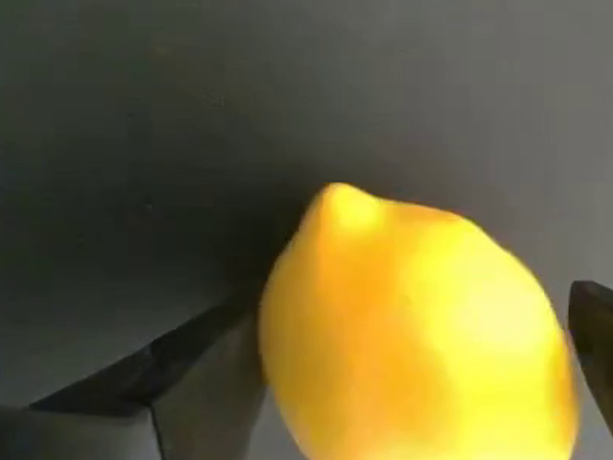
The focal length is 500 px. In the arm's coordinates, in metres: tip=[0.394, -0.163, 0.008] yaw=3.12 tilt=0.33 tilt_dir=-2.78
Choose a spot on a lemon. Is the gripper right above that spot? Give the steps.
Lemon: pixel (411, 339)
Spot straight below the gripper: (424, 300)
Error right in the image ≈ -0.014 m
Error up in the image ≈ 0.008 m, after correcting for the viewing angle (in raw pixels, the point is below the landing spot)
Image right, in the arm's axes = (cos(yaw), sin(yaw)) = (cos(3.12), sin(3.12)) = (-1.000, 0.022)
Image up, in the arm's axes = (-sin(yaw), cos(yaw)) = (-0.022, -1.000)
Move = error right × image right + error up × image up = -0.014 × (-1.000, 0.022) + 0.008 × (-0.022, -1.000) = (0.014, -0.008) m
Target = tip + move = (0.394, -0.163) + (0.014, -0.008) = (0.408, -0.171) m
Distance to move = √(0.014² + (-0.008)²) = 0.016 m
Lined up (within 0.02 m)? 0.016 < 0.02, so yes
